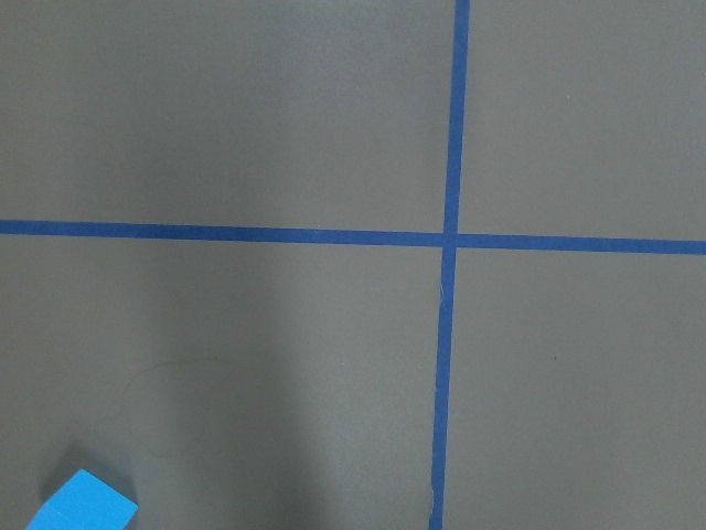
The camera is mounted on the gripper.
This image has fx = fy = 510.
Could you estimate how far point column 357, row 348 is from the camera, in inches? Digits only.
14.6
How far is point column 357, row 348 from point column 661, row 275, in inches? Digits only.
9.1
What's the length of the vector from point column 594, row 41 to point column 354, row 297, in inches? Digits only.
9.8
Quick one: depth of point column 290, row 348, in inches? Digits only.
14.6
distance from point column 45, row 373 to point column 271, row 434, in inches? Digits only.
6.6
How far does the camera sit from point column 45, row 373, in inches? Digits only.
14.3
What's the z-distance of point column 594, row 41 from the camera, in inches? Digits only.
14.2
